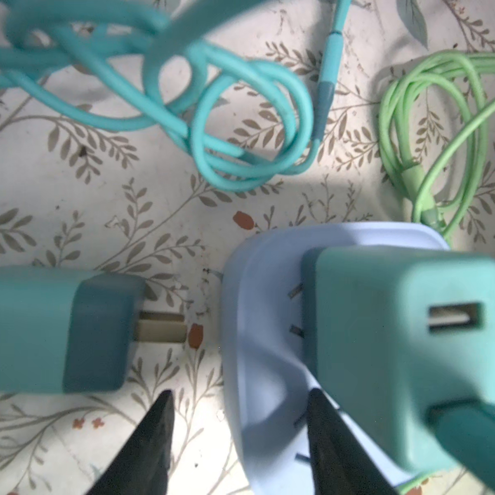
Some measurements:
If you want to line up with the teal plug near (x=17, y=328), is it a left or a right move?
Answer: left
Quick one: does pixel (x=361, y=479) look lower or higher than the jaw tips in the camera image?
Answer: lower
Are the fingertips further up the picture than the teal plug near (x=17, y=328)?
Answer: no
